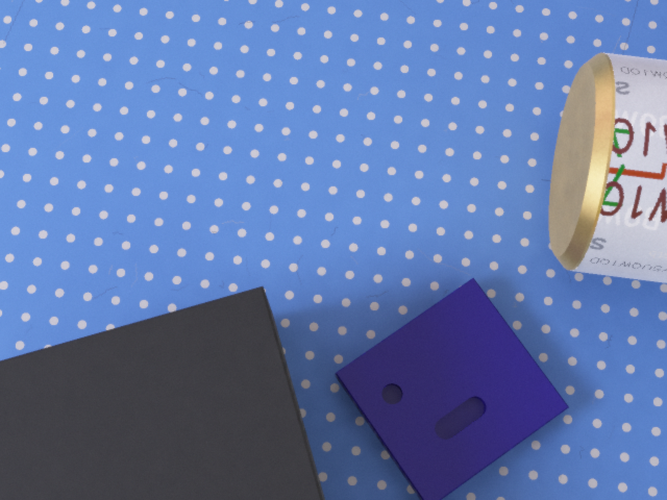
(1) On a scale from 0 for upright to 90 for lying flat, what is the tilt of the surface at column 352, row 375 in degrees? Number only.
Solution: 90
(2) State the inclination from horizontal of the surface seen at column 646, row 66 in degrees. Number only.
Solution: 44
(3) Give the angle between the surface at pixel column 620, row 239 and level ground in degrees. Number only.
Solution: 58
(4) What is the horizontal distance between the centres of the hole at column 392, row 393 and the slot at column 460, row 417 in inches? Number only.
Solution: 1
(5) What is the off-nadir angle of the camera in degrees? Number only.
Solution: 14
